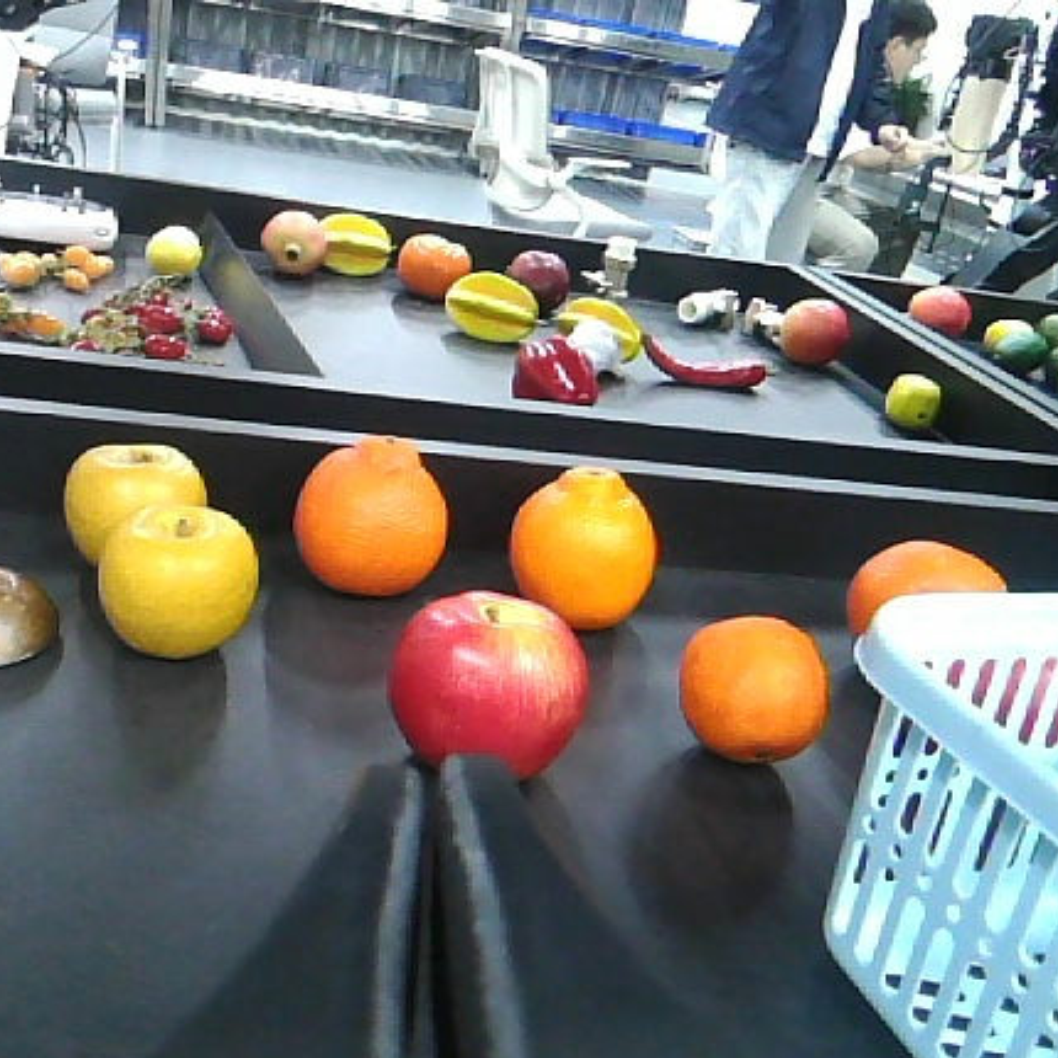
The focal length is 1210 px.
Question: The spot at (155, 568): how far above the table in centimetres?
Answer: 5.1

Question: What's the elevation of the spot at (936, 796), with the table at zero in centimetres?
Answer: 11.0

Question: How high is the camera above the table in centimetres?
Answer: 34.3

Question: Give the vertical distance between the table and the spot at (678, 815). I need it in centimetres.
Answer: 0.0

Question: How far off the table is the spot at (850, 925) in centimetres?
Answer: 3.2

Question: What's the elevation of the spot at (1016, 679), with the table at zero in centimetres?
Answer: 11.9

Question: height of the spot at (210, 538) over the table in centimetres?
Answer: 6.1

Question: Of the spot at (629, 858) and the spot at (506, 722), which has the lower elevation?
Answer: spot at (629, 858)

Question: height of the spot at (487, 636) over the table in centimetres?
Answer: 7.6

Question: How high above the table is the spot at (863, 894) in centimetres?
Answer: 4.9

